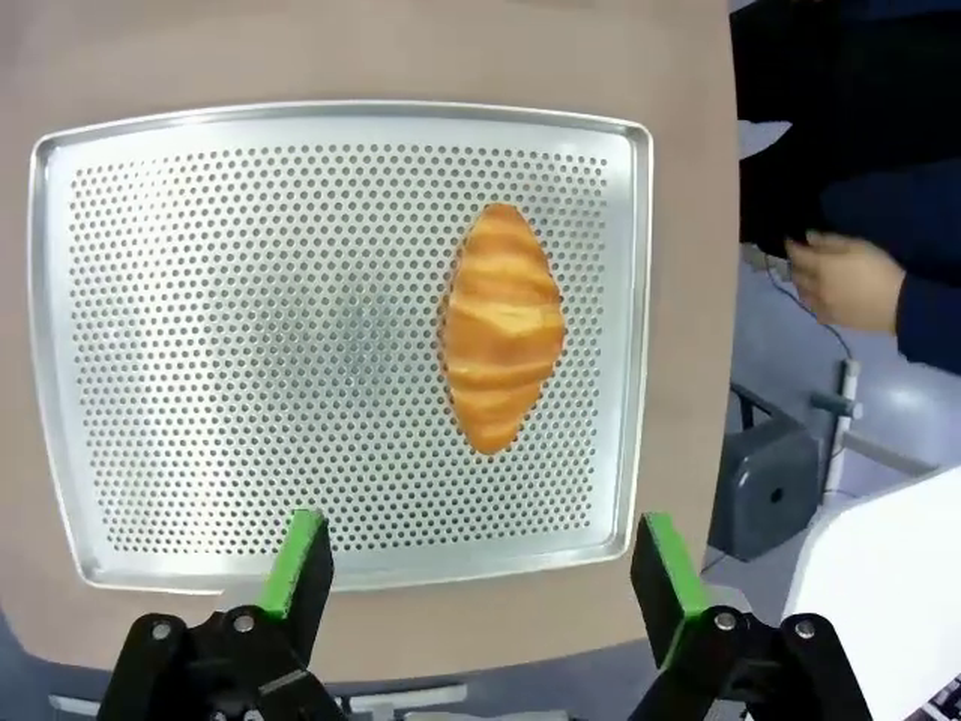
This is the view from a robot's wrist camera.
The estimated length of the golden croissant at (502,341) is 13.4cm.
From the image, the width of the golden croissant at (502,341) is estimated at 6.7cm.
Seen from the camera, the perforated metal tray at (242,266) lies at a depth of 29.5cm.
